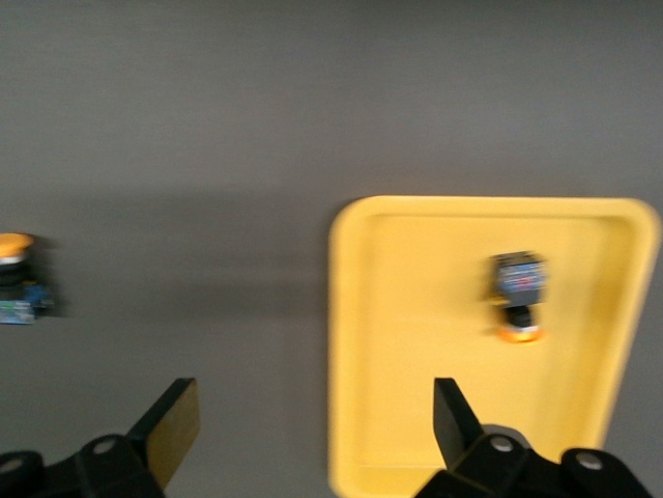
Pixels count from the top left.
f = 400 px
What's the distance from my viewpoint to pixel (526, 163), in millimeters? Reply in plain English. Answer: Pixel (526, 163) lies at roughly 334 millimeters from the camera.
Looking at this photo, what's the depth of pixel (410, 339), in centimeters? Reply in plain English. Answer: The camera is separated from pixel (410, 339) by 38.7 centimeters.
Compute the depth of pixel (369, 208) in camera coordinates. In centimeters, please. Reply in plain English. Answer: The distance from the camera to pixel (369, 208) is 31.7 centimeters.
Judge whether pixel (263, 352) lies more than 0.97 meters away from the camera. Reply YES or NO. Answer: NO
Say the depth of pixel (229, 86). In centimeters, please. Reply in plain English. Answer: The depth of pixel (229, 86) is 31.8 centimeters.
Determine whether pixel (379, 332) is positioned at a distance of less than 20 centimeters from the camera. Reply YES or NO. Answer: NO
